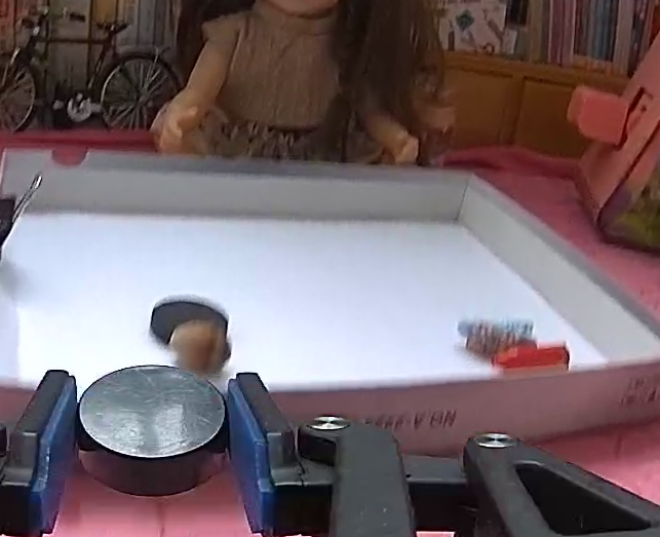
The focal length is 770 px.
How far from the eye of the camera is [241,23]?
512 mm

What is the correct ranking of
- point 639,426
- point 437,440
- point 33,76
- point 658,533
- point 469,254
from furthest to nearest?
1. point 33,76
2. point 469,254
3. point 639,426
4. point 437,440
5. point 658,533

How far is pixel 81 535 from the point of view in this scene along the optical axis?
8.43 inches

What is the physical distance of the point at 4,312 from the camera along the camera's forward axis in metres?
0.300

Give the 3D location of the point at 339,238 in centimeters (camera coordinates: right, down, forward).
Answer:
(0.6, -1.8, 45.7)

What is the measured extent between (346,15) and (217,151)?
13.3cm

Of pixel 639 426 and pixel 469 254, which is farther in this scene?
pixel 469 254

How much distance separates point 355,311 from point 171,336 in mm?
103

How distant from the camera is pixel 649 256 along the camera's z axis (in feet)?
1.773

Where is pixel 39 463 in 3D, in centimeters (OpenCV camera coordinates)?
(-4.0, 2.8, 10.0)

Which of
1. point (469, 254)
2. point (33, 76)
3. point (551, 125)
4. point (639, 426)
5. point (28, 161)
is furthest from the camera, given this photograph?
point (551, 125)

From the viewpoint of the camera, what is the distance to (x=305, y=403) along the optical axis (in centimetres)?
25.2

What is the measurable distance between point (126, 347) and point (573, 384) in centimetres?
18.4

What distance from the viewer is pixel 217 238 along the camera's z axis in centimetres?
42.5

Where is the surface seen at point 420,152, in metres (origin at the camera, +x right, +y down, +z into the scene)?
(0.073, -0.090, 0.604)

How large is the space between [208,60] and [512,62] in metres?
0.300

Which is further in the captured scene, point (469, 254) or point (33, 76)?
point (33, 76)

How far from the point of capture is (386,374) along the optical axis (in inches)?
13.14

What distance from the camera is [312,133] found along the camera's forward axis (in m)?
0.538

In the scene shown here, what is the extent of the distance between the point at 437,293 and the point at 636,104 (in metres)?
0.288

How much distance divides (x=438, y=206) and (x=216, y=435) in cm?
39.9

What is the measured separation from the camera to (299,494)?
0.339ft

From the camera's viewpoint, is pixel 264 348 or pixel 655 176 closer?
pixel 264 348
